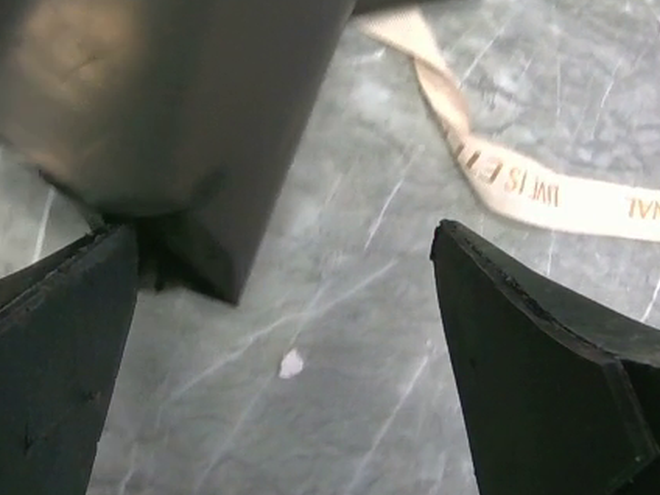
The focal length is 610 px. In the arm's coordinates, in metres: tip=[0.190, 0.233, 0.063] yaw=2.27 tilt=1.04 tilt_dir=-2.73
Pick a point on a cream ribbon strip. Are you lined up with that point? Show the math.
Cream ribbon strip: pixel (517, 187)
Where the gripper would land if it went straight down: (262, 234)
Error right in the picture: about 0.134 m
Error up in the picture: about 0.018 m
Picture right, in the arm's axes = (cos(yaw), sin(yaw)) = (cos(2.27), sin(2.27)) = (-0.644, 0.765)
Picture up, in the arm's axes = (-sin(yaw), cos(yaw)) = (-0.765, -0.644)
Move = error right * picture right + error up * picture up = 0.134 * (-0.644, 0.765) + 0.018 * (-0.765, -0.644) = (-0.100, 0.091) m
Goal = tip + move = (0.190, 0.233) + (-0.100, 0.091) = (0.090, 0.324) m
Length of the move = sqrt((-0.100)^2 + 0.091^2) = 0.135 m
Lined up (within 0.02 m)? 0.135 >= 0.02, so no
